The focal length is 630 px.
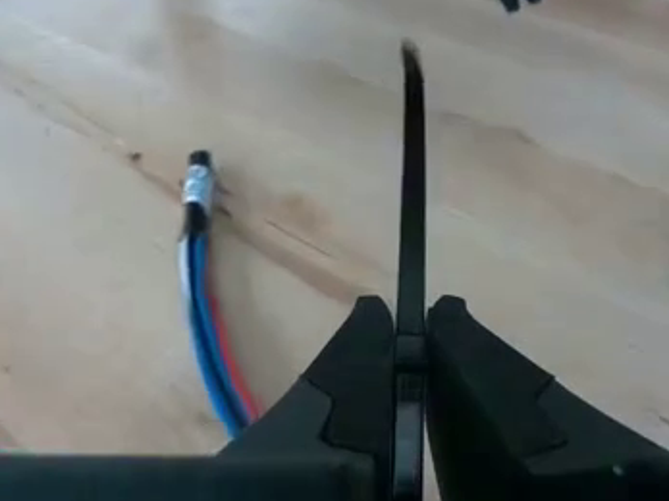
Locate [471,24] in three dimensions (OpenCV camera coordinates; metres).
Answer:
(0.063, -0.105, 0.282)

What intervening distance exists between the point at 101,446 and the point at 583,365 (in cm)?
12.6

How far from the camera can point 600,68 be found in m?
0.253

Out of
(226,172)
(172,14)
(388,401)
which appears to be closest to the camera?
(388,401)

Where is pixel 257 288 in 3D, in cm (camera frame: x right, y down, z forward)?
(-2.3, 1.1, 19.0)

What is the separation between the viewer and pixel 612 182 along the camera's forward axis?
0.210 metres

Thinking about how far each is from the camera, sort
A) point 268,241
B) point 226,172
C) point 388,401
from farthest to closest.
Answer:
point 226,172 > point 268,241 > point 388,401

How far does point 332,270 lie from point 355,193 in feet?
0.112

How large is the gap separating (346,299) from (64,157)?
0.415 ft

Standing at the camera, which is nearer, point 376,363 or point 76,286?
point 376,363

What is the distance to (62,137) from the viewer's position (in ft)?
0.797

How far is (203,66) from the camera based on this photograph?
0.887 ft

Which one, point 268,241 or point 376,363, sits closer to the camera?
point 376,363

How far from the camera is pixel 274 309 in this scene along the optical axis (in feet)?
0.607

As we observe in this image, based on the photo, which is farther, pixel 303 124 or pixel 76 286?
pixel 303 124

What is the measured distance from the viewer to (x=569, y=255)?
19.1 cm

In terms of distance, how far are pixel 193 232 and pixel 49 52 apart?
0.146 metres

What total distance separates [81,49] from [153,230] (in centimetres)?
12.8

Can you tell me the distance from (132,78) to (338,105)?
3.63 inches

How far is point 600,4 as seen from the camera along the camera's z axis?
28.7 cm

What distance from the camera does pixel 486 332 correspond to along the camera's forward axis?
3.51 inches

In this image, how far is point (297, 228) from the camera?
8.08 inches

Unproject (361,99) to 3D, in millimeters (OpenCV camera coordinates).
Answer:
(11, -61, 248)
